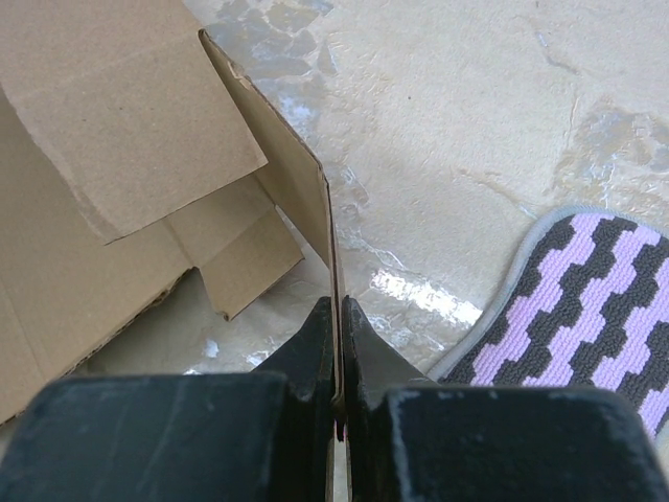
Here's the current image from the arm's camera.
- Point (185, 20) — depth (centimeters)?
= 10.4
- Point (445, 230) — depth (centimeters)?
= 20.1
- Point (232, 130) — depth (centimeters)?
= 10.6
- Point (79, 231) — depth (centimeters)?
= 21.0
